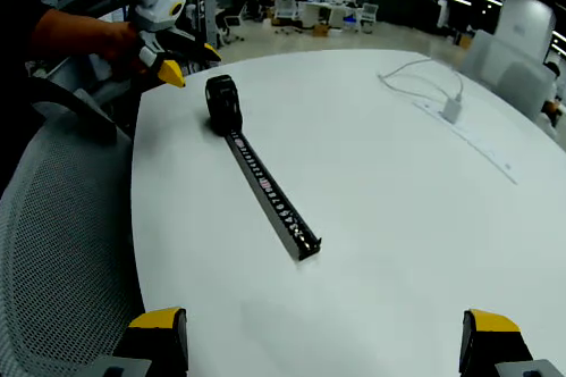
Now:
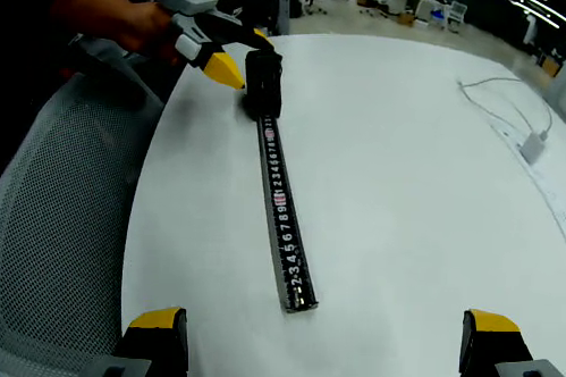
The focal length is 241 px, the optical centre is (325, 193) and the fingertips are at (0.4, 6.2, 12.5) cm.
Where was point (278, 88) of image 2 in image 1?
[236, 105]
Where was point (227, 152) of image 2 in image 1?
[206, 163]
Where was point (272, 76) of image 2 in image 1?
[231, 96]
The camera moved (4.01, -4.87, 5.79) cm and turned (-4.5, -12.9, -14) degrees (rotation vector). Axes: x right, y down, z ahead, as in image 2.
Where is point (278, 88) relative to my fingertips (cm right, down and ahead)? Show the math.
Same point in image 1: (236, 105)
Lens distortion: too large to triangulate
Depth ~ 28.6 cm
Right of the camera ~ -6.1 cm
Down from the camera ~ -13.7 cm
From the fingertips = (right, down, depth) - fingertips = (-6.1, -13.7, 28.6) - (0.4, 6.2, 12.5) = (-6.5, -19.9, 16.1) cm
Is that point where the fingertips would close? no
